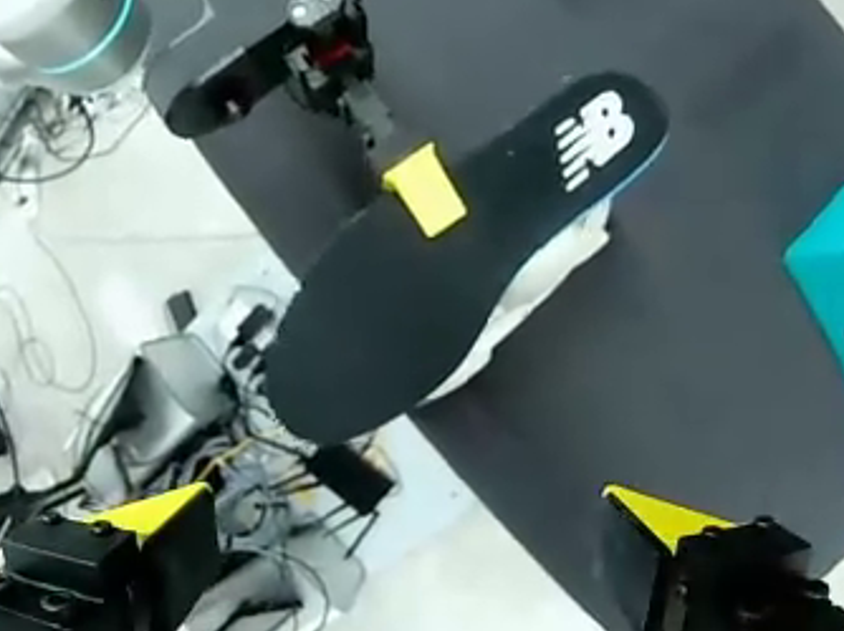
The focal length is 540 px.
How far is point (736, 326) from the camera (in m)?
0.48
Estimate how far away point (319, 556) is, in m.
1.08
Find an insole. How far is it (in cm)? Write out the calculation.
Location: (446, 253)
Endpoints: (382, 177), (503, 291)
Span in pixels = √((503 − 382)² + (291 − 177)²) = 166 px
Physical span ≈ 7.8 cm
Distance = focal length × physical span ÷ span in pixels = 540 × 7.8 ÷ 166 = 25.4 cm
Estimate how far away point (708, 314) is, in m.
0.49
